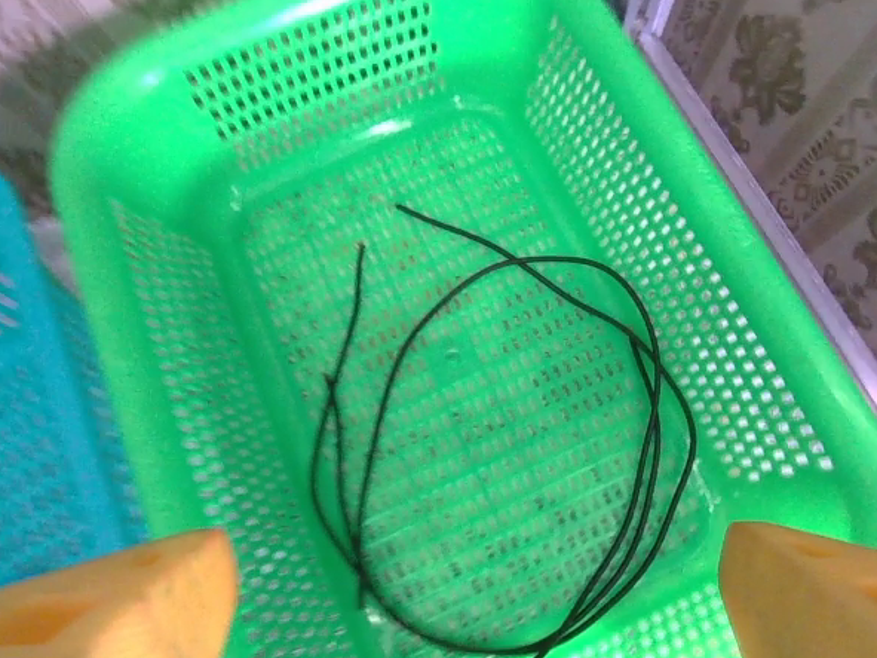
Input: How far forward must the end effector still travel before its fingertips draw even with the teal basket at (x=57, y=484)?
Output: About 18.4 cm, forward only.
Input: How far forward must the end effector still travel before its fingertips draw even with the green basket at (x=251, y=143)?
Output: About 27.9 cm, forward only.
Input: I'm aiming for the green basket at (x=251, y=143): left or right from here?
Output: left
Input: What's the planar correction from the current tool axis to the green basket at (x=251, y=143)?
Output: Move the gripper 12.6 cm left and 3.1 cm up.
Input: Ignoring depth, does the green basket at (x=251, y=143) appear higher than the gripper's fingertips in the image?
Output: Yes.
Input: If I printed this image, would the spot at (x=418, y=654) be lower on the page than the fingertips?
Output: Yes.
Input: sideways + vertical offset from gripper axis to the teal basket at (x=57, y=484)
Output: The sideways and vertical offset from the gripper's axis to the teal basket at (x=57, y=484) is 22.8 cm left and 13.7 cm down.
